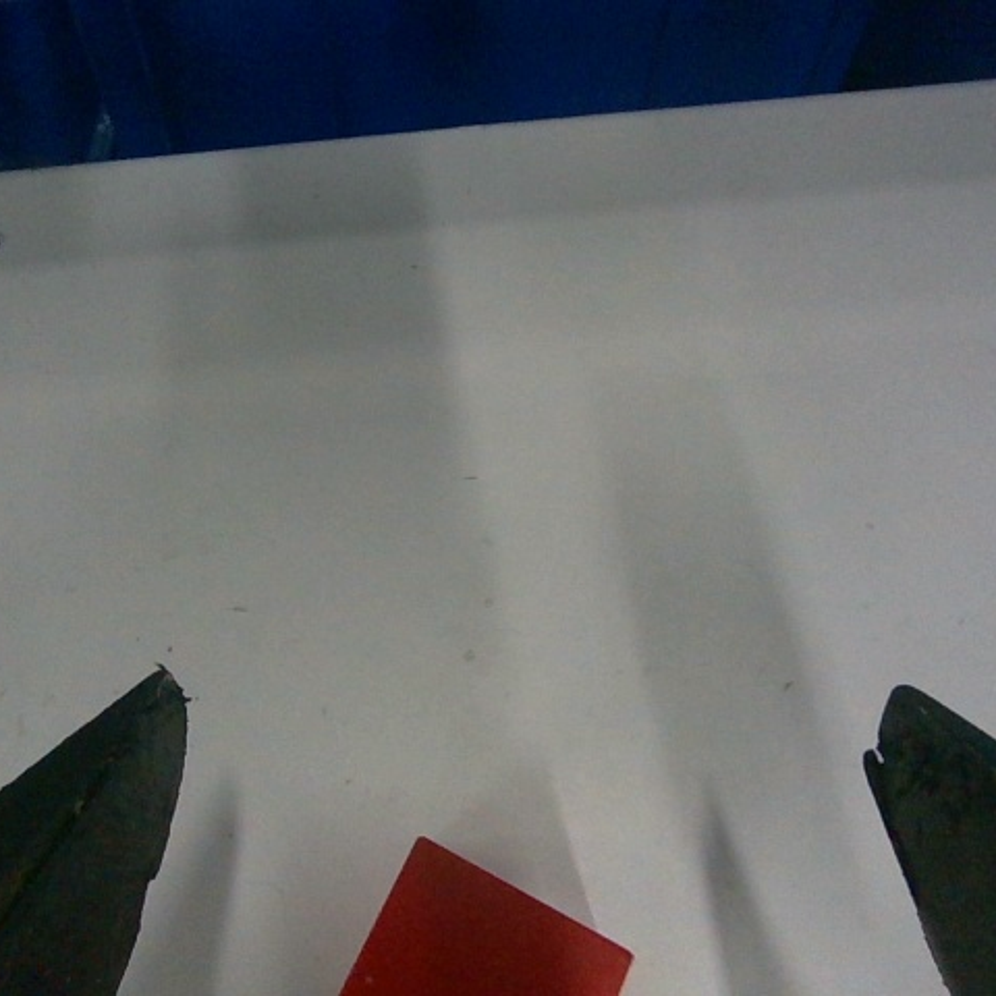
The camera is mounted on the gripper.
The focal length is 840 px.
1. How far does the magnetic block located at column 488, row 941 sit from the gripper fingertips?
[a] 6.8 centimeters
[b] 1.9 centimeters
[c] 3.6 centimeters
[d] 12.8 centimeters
c
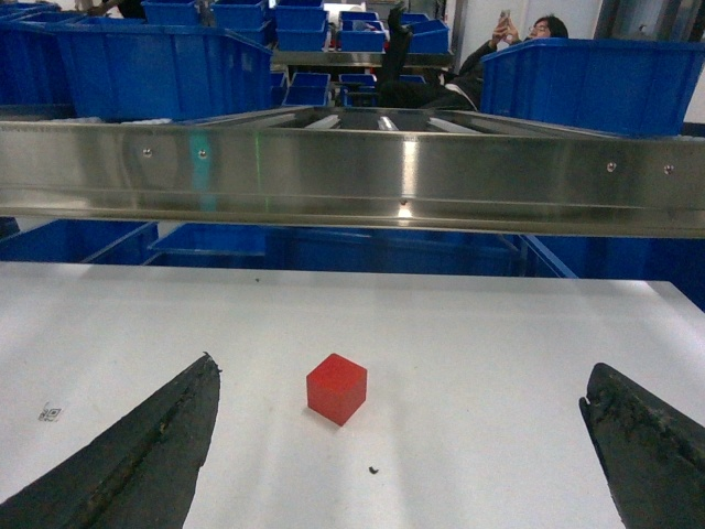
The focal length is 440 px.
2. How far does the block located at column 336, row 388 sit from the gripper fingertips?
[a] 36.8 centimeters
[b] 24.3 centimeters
b
